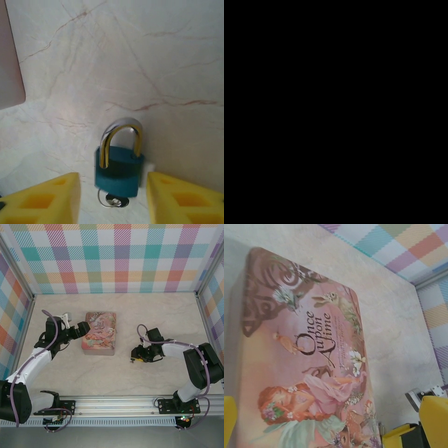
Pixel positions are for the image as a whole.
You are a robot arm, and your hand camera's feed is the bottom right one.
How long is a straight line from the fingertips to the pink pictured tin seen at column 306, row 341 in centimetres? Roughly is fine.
12 cm
